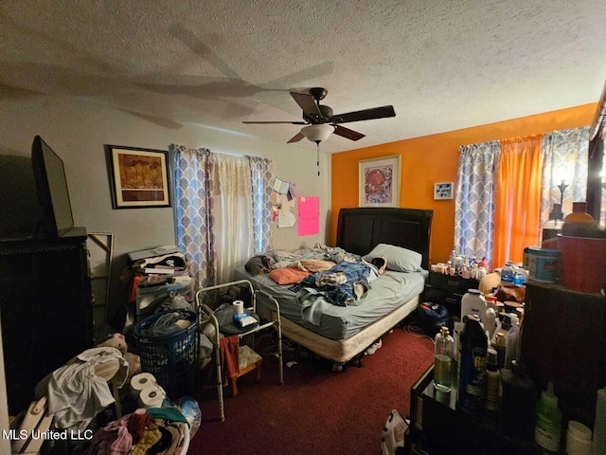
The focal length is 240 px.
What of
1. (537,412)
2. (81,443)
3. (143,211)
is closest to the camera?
(537,412)

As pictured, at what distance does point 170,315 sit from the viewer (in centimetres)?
186

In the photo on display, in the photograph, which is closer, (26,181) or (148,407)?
(148,407)

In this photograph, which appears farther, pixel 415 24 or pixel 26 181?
pixel 26 181

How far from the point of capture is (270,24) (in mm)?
1282

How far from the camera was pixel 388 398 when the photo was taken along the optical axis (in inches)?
73.7

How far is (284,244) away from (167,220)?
1.76m

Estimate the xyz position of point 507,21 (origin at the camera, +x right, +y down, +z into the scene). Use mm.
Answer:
(1073, -1078, 1265)

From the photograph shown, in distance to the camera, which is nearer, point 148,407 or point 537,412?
point 537,412

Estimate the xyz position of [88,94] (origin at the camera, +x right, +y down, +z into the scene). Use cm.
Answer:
(-187, -116, 211)

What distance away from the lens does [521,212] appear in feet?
8.80

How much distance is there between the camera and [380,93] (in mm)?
2105

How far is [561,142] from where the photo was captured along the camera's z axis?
7.86 feet

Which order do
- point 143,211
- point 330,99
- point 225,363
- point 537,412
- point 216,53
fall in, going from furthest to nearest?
point 143,211 > point 330,99 > point 225,363 > point 216,53 > point 537,412

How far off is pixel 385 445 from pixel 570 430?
844mm

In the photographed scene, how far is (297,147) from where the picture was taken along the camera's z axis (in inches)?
157

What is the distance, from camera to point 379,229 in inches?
152

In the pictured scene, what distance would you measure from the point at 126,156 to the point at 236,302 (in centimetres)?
193

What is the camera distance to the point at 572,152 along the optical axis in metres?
2.35

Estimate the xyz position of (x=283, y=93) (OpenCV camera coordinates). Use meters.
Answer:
(-0.17, -1.16, 2.10)

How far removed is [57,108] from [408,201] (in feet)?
13.5

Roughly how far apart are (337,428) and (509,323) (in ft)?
4.25

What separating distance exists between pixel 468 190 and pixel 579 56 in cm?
160
